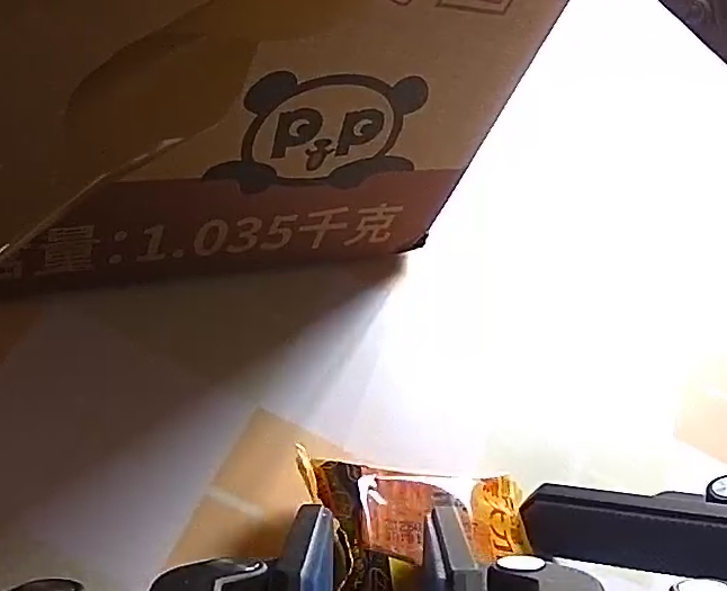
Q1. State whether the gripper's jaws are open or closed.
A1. Open.

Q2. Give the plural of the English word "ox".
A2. Oxen.

Q3. From the camera, how far is the spot at pixel <52, 229> in cm?
A3. 15.7

Q4. camera to the snack at pixel <392, 536> distance pls
Answer in cm.
A4. 14.9

Q5. Give me the depth of the spot at pixel <57, 39>. Answer in cm.
A5. 10.7

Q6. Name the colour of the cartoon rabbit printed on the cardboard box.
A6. It's a panda, drawn in black.

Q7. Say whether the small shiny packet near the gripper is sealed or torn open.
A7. It looks sealed.

